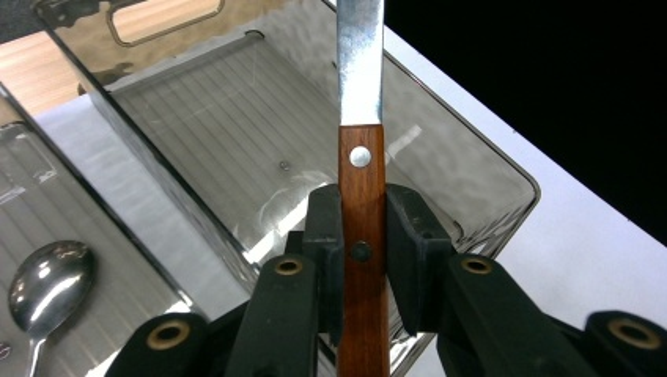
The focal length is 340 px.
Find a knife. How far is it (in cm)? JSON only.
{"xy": [361, 154], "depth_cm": 8.8}
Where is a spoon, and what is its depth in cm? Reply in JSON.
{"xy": [49, 286], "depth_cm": 18.2}
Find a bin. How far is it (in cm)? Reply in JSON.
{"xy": [236, 118], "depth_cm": 26.6}
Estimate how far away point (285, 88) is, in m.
0.29
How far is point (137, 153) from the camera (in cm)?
21.7
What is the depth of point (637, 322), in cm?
5.7
